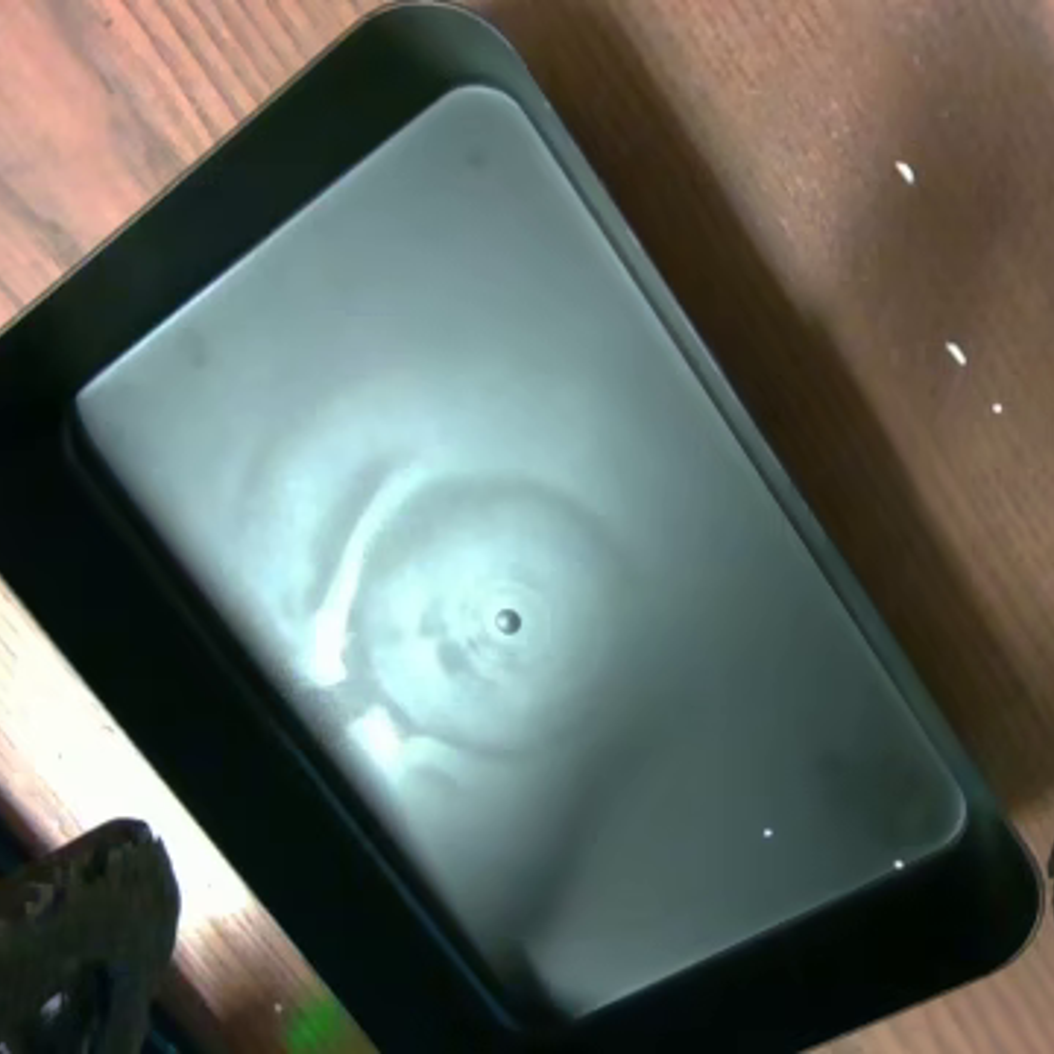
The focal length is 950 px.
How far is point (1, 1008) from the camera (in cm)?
7.5
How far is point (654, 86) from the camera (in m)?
0.236
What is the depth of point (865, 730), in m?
0.268
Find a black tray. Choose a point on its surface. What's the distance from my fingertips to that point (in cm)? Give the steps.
Where the fingertips would meet: pixel (594, 865), depth ≈ 9.5 cm
Black tray: pixel (367, 487), depth ≈ 27.0 cm
Forward = object depth - fingertip depth = 27.0 - 9.5 = 17.5 cm
Right of the fingertips ≈ -6.6 cm
Down from the fingertips ≈ -4.6 cm
Straight-line distance = √(forward² + right² + down²) = √(17.5² + (-6.6)² + (-4.6)²) = 19.3 cm
